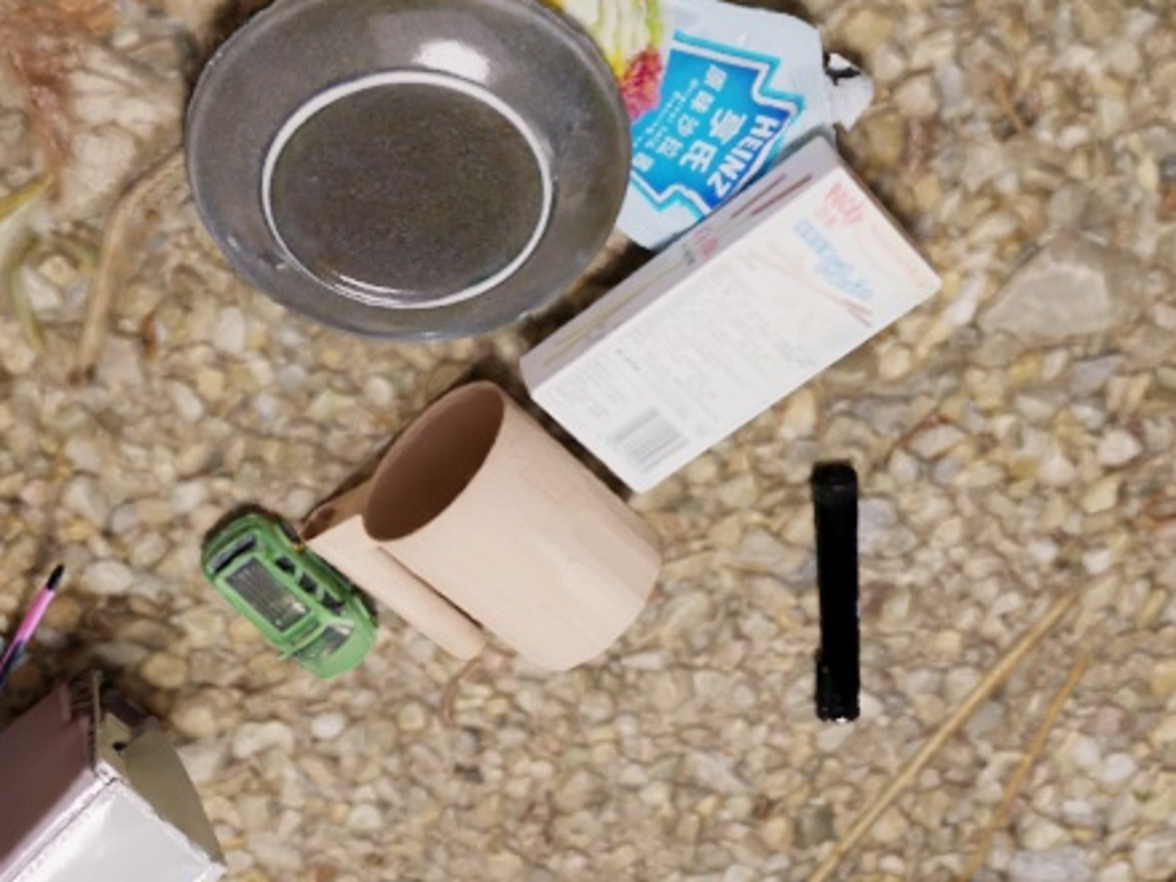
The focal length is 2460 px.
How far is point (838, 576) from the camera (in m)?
1.104
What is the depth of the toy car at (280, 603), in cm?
109.2
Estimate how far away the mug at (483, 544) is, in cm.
106.3
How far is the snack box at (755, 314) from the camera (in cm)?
101.9
